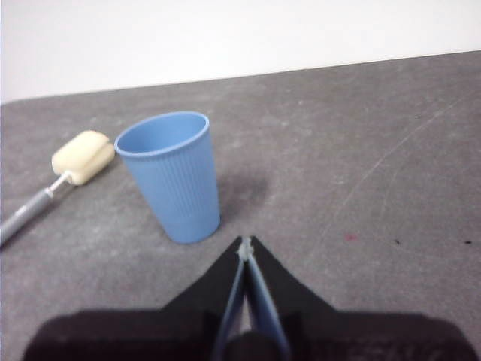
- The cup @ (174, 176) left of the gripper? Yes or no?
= yes
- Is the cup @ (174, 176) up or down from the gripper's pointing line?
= down
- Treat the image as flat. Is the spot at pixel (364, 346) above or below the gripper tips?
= below
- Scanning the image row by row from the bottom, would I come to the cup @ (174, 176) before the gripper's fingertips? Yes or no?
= no
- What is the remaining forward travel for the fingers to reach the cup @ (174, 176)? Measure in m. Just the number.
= 0.140
